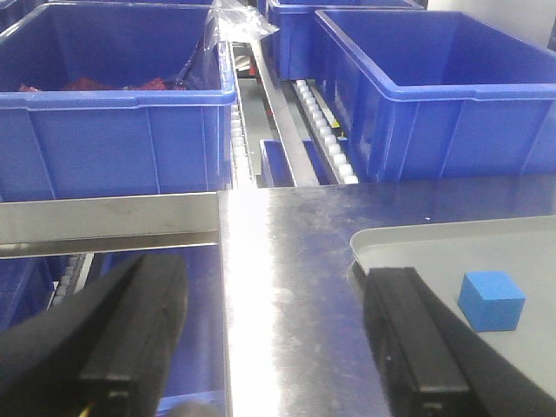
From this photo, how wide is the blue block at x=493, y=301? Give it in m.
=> Roughly 0.05 m.
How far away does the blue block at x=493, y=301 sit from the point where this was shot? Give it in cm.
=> 34 cm.
